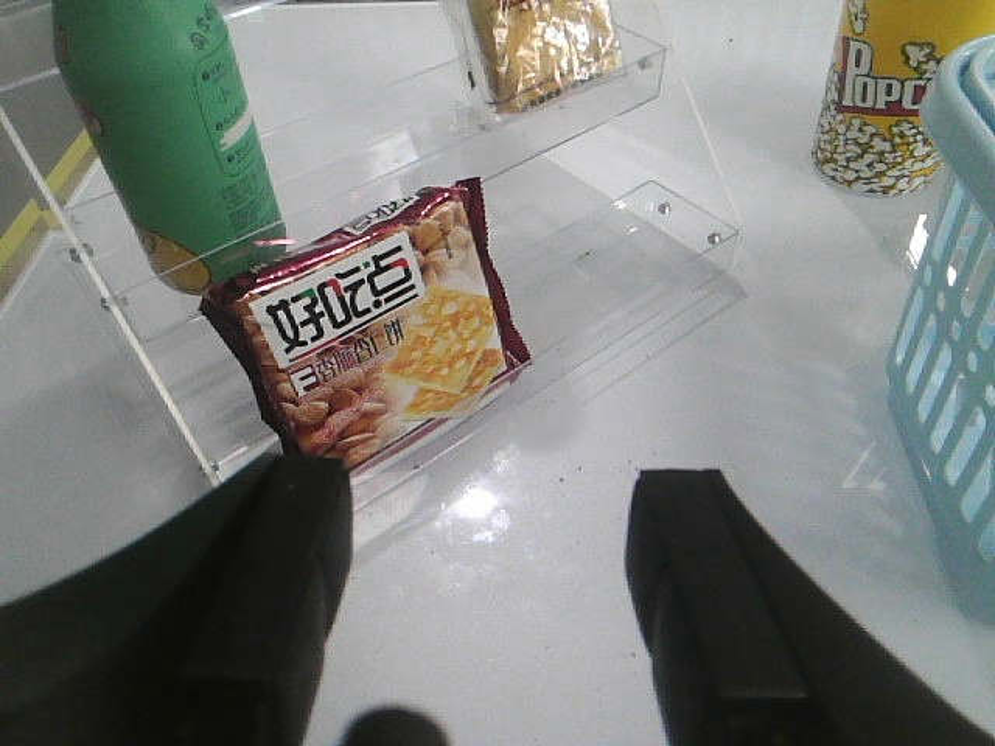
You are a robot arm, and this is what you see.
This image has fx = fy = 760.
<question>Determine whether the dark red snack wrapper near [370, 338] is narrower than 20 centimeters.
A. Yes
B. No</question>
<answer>A</answer>
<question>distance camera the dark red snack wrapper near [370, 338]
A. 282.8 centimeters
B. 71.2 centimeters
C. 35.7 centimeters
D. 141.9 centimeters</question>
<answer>C</answer>
